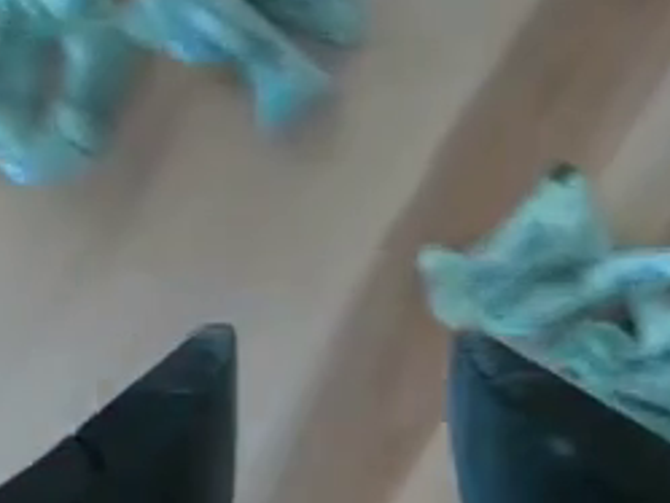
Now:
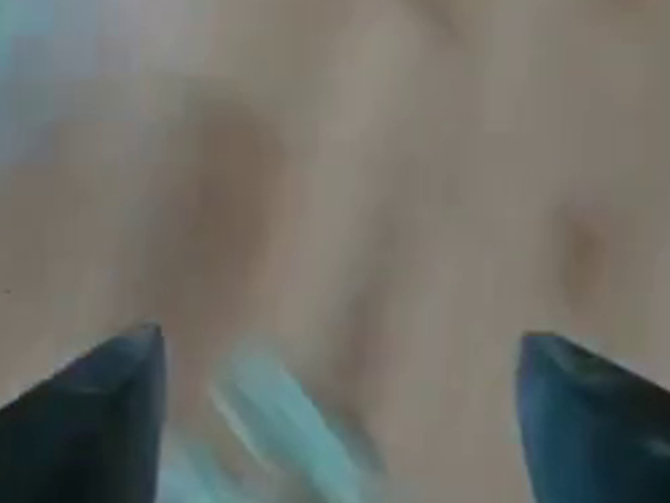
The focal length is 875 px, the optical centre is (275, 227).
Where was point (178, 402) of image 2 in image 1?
[563, 111]
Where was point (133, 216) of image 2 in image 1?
out of view
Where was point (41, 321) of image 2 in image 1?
out of view
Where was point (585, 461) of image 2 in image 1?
on the gripper
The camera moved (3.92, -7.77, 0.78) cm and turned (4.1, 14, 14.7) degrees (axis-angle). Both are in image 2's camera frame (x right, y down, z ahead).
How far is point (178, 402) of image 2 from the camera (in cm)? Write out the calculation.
Match in image 1: (563, 111)
Lens distortion: small
With the camera's turn undone = (563, 111) rotated by (-4.1, -14, -14.7) degrees = (312, 139)
Disparity in y = 139 - 402 = -263 px
Pixels from centre = 139 - 227 = -88 px
Depth = (focal length * move down - pixels from centre * move ahead) / disparity = (875 * (-7.77) - (-88) * 0.78) / (-263) = (-6798.75 - (-68.64)) / (-263) = -6730.11 / (-263) = 25.6 cm
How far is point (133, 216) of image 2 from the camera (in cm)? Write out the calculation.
Match in image 1: out of view, so can't triangulate
Estimated depth ≈ 25.1 cm
